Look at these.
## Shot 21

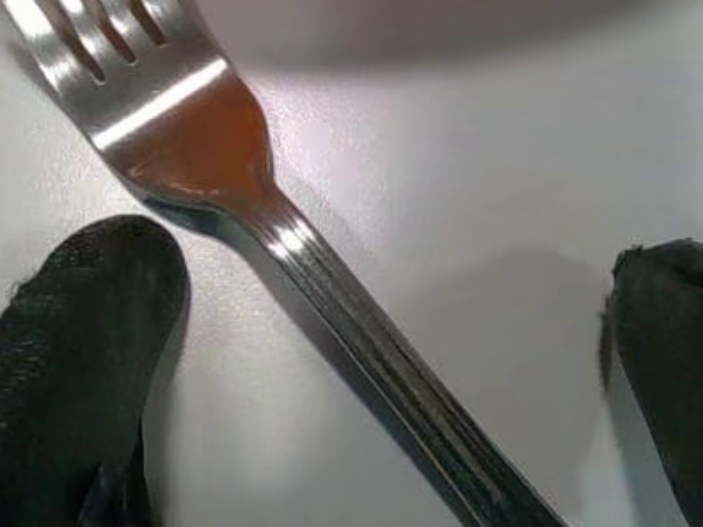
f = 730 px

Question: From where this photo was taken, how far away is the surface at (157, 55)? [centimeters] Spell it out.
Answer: eleven centimetres

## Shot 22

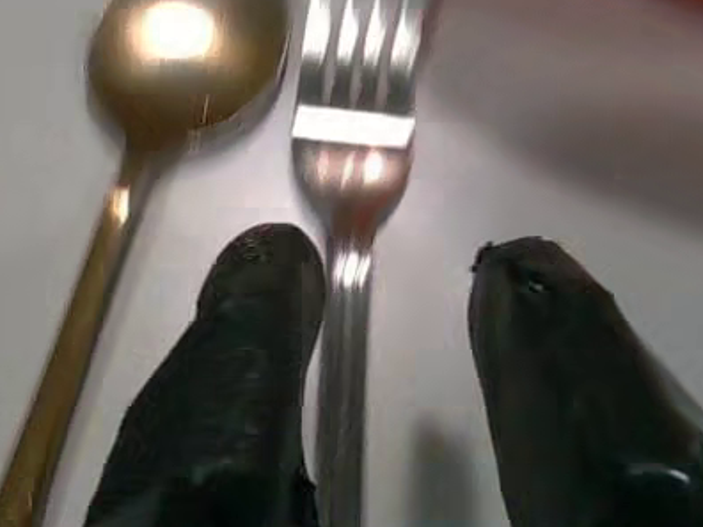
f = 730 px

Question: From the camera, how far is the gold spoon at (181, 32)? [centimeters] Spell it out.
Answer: fourteen centimetres

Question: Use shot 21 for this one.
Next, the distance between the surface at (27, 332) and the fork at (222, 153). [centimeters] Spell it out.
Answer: four centimetres

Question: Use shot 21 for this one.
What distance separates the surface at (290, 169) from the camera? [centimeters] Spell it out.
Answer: eleven centimetres

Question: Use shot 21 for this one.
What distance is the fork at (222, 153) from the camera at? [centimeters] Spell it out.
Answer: ten centimetres

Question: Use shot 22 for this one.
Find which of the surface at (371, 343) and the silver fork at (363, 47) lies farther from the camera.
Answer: the silver fork at (363, 47)

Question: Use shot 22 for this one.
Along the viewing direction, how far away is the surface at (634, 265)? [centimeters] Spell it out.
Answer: fifteen centimetres

